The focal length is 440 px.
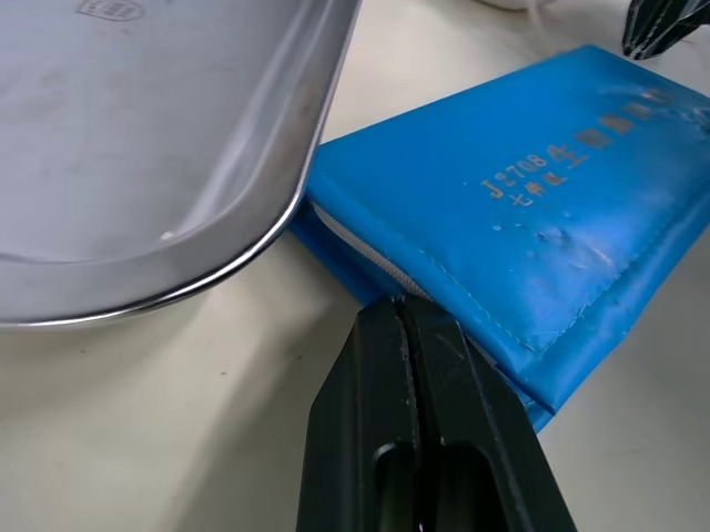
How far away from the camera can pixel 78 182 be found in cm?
11.9

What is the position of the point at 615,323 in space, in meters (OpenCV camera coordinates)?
(0.053, 0.012, 0.090)

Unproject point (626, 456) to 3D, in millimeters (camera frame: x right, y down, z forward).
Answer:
(63, 45, 102)

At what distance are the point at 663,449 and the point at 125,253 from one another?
0.458ft

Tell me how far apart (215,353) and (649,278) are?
0.331 feet

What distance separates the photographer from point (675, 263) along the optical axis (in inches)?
4.27

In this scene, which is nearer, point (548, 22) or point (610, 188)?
point (610, 188)

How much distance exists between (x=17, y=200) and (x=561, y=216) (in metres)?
0.14

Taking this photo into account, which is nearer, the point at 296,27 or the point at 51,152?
the point at 51,152

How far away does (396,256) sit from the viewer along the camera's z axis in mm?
93

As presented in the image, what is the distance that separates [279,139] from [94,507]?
10.1cm

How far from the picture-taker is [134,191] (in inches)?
4.74

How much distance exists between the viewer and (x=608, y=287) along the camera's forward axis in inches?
3.75

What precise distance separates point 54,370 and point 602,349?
112mm

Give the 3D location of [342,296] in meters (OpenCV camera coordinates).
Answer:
(-0.004, 0.008, 0.112)

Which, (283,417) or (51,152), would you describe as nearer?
(283,417)

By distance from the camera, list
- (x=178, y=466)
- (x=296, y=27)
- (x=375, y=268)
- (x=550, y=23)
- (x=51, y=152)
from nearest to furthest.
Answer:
1. (x=178, y=466)
2. (x=375, y=268)
3. (x=51, y=152)
4. (x=296, y=27)
5. (x=550, y=23)

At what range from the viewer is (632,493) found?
9.7cm

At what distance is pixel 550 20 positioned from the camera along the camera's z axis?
10.51 inches

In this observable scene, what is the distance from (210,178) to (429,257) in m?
0.07

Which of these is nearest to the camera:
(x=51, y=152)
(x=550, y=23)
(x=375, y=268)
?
(x=375, y=268)

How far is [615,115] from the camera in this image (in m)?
0.15

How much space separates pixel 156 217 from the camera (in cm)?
11.6
